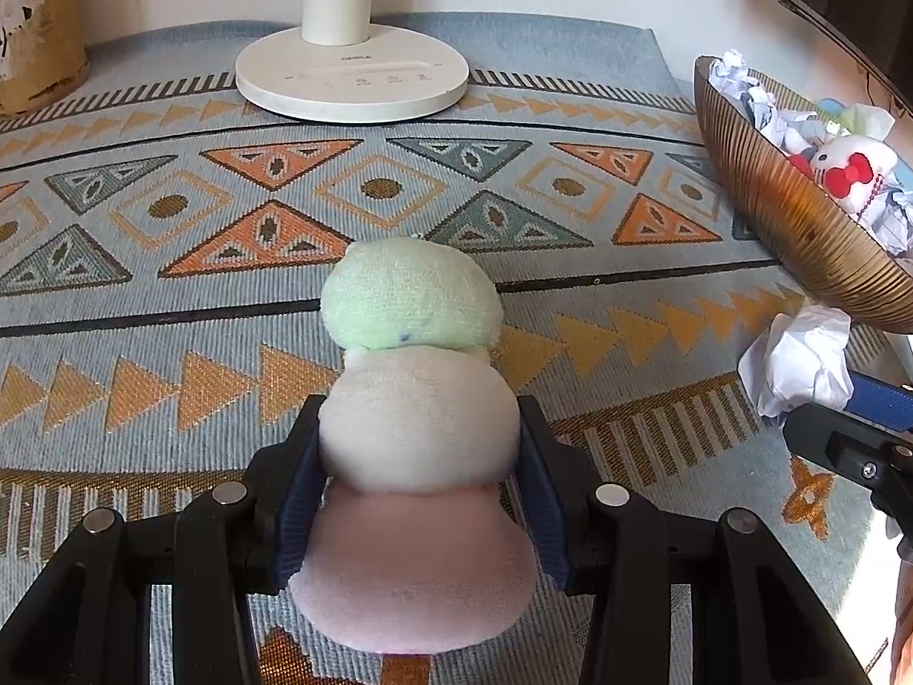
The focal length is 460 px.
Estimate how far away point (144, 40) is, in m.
0.30
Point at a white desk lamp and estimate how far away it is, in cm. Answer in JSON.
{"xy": [341, 66], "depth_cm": 26.1}
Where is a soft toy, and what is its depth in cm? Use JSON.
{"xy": [403, 291], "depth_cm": 11.7}
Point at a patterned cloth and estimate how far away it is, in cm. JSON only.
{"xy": [77, 307], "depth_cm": 14.2}
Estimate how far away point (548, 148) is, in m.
0.26
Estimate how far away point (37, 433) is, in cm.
10.7
